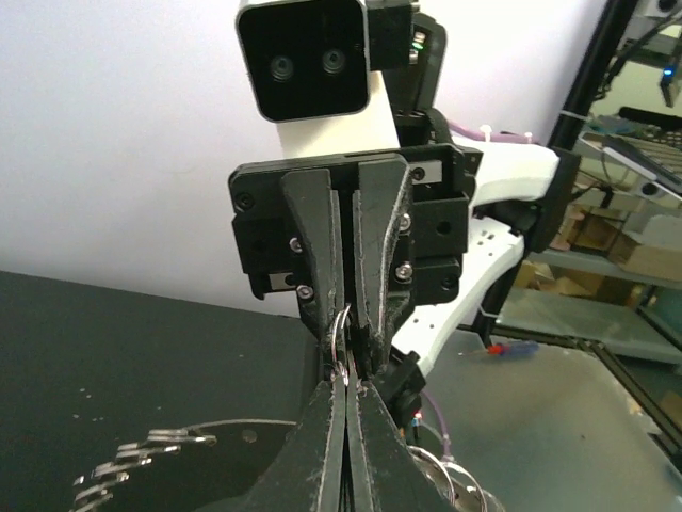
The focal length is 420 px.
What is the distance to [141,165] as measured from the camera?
665 millimetres

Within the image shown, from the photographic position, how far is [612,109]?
2.301 m

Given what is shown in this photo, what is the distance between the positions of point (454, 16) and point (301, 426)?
0.664 meters

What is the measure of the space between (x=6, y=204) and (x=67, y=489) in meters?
0.515

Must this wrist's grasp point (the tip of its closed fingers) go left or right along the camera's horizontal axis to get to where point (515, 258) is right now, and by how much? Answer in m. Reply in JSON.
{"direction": "right", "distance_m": 0.201}

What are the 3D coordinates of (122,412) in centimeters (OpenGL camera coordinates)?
(-25.6, -17.8, -48.1)

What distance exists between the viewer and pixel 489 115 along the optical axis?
653 millimetres

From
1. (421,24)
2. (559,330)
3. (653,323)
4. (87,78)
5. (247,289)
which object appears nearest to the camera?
(421,24)

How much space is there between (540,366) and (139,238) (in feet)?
2.441

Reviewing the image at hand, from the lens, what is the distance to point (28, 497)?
15.00 inches

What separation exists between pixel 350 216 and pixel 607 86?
0.662 metres

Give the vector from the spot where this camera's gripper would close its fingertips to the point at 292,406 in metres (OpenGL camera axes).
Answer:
(-0.066, -0.160, -0.450)

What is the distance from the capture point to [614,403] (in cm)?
69.6

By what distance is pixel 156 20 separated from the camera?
57.9 cm

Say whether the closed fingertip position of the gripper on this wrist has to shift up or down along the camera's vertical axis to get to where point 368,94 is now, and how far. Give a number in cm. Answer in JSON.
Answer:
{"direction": "up", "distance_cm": 9.4}

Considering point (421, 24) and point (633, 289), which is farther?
point (633, 289)

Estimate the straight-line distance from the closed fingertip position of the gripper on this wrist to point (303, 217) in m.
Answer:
0.066

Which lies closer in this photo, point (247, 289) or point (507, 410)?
point (507, 410)

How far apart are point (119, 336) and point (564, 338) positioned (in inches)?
32.18

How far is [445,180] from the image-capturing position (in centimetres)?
18.3

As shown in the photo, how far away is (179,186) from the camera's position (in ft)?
2.238

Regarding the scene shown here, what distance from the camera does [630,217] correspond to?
2.062 metres

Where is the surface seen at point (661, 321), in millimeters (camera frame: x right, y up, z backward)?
(2006, -397, -2609)

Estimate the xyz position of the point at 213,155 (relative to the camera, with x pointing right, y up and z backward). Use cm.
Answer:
(-20.5, 16.4, -66.3)

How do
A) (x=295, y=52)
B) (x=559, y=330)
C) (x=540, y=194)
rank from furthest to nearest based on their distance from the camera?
(x=559, y=330) > (x=540, y=194) > (x=295, y=52)

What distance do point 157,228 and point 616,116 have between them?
7.968ft

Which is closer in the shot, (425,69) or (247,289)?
(425,69)
